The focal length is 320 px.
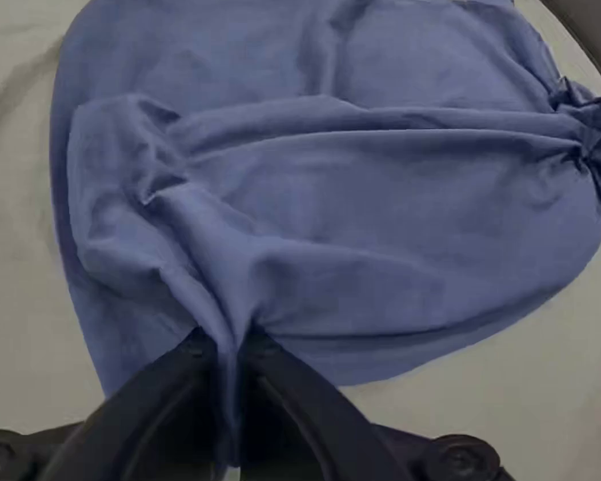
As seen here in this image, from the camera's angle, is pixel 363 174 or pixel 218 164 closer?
pixel 218 164

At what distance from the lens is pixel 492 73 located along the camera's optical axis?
280 millimetres

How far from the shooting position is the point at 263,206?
0.549ft

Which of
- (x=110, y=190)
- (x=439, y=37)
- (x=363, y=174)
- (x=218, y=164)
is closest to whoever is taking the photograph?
(x=110, y=190)

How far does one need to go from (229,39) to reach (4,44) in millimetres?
174

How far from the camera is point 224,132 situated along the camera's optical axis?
167 millimetres

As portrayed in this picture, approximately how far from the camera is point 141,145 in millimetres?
144

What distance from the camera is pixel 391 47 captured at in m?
0.241

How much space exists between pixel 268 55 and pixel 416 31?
0.171m

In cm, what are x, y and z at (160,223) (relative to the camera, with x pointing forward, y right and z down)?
(14.0, -6.4, -0.7)

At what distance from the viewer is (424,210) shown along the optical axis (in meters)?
0.207

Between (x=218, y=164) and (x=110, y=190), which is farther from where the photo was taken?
(x=218, y=164)

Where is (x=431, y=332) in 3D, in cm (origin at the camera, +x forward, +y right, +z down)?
(19.4, 8.4, 5.9)

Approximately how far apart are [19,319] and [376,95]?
9.93 inches

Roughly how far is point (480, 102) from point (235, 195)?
0.232 m

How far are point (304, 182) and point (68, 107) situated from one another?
142 mm

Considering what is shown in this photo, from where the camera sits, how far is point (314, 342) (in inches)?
6.66

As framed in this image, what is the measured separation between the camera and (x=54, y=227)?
124 mm

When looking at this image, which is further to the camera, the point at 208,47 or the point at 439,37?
the point at 439,37

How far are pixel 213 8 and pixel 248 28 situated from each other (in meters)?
0.036

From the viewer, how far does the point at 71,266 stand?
125mm

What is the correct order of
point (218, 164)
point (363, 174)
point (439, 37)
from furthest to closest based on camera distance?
1. point (439, 37)
2. point (363, 174)
3. point (218, 164)

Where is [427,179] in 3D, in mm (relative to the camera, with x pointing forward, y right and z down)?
(209, 87, -38)
